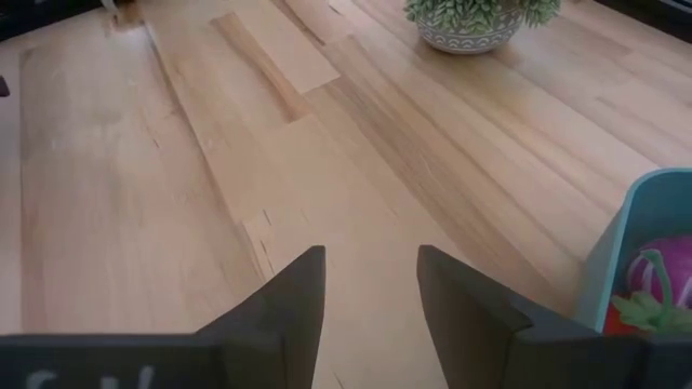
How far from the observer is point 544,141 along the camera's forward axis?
24.9cm

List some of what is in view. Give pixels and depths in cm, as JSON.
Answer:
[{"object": "purple-pink striped ball", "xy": [678, 257], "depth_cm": 15.3}]

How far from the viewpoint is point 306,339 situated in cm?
7.5

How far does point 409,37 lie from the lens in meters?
0.334

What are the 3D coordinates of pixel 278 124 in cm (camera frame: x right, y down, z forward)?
(-5.2, -5.8, 28.7)

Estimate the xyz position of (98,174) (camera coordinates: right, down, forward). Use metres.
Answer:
(-0.194, -0.017, 0.277)

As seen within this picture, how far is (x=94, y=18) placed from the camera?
423mm

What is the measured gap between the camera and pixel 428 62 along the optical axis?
0.310 m

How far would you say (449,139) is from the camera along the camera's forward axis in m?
0.259

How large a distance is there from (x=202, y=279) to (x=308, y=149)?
118mm

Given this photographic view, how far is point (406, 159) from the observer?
0.253 meters

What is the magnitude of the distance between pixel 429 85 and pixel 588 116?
0.393 ft

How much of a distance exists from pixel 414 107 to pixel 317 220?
12.5 centimetres

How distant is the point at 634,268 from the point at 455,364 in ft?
0.468

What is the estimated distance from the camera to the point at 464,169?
9.55 inches

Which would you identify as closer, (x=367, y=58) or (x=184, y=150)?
(x=184, y=150)

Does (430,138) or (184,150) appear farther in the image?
(184,150)

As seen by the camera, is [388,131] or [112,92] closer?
[388,131]
